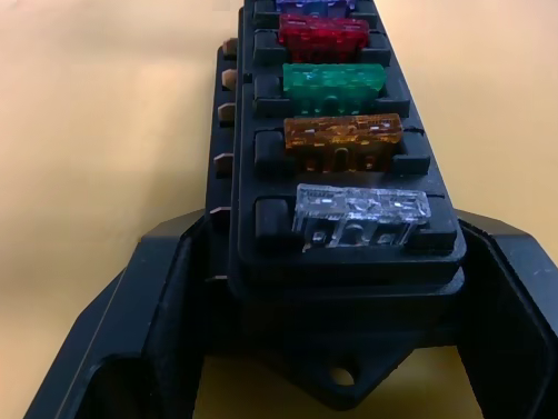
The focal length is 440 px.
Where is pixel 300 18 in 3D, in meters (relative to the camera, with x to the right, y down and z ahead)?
(0.005, -0.047, 0.104)

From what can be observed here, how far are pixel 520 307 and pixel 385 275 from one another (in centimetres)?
1.9

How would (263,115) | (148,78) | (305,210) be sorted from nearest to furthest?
(305,210), (263,115), (148,78)

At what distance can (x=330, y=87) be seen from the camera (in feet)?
0.288

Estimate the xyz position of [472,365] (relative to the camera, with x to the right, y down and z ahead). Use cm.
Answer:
(3.4, 2.7, 7.6)

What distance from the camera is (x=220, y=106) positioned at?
4.33 inches

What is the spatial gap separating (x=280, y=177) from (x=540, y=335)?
46mm

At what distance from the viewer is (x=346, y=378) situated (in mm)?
74

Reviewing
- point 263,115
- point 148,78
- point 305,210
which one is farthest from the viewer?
point 148,78

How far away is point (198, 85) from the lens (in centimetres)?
13.4

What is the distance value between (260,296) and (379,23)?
0.081 meters

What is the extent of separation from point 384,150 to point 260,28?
5.4 centimetres

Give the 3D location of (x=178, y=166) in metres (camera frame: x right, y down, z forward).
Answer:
(-0.027, -0.012, 0.115)

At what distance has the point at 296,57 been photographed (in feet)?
0.337

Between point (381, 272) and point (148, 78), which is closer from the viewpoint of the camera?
point (381, 272)

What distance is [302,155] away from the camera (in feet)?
0.253

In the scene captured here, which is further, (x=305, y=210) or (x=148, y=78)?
(x=148, y=78)

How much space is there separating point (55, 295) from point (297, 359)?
0.054m

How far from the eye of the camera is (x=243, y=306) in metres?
0.068

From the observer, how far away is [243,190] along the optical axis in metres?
0.074

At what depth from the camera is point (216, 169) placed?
0.097 metres

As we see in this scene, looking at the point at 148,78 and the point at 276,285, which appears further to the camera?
the point at 148,78

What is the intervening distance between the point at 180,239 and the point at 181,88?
0.243 ft
